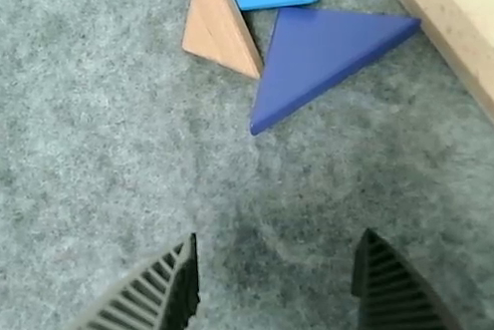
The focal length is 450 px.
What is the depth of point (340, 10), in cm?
14.6
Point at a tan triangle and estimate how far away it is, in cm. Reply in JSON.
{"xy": [218, 37], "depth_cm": 14.5}
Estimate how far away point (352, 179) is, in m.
0.13
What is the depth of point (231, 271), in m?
0.13
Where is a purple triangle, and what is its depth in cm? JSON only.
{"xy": [320, 45], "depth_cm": 14.0}
